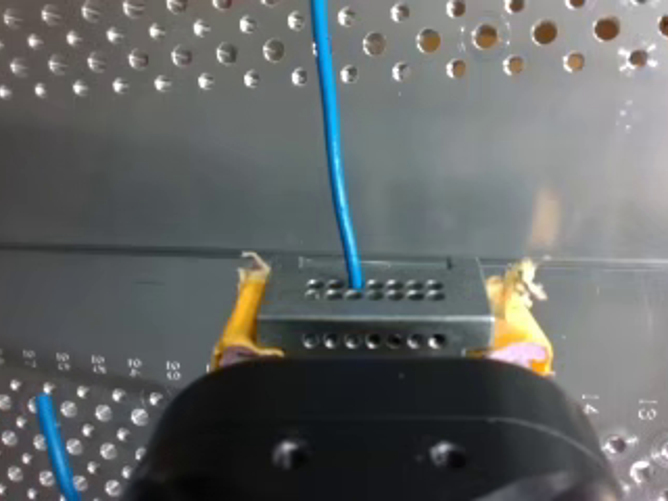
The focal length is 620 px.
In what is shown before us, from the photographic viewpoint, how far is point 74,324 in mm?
302

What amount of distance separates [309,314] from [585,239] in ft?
0.47

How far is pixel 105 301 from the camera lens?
294 mm

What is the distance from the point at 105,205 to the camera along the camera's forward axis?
11.13 inches

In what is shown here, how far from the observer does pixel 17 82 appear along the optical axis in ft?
0.93

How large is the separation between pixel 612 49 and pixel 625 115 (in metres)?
0.02

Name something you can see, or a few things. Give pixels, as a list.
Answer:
- blue cable (335, 147)

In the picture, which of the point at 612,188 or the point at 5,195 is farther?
the point at 5,195

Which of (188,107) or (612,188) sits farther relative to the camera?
(188,107)

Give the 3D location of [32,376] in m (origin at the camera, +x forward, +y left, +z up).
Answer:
(0.317, 0.148, -0.062)

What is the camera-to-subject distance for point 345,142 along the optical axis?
0.24 meters

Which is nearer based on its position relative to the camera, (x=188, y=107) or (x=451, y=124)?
(x=451, y=124)

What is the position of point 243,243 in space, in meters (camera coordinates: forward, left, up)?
(0.265, 0.038, 0.003)

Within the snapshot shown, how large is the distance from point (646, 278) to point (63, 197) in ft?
0.80

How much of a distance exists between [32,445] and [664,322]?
11.85 inches

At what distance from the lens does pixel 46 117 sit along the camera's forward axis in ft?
0.93

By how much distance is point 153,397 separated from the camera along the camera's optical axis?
297 mm

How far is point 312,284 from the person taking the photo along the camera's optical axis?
4.82 inches
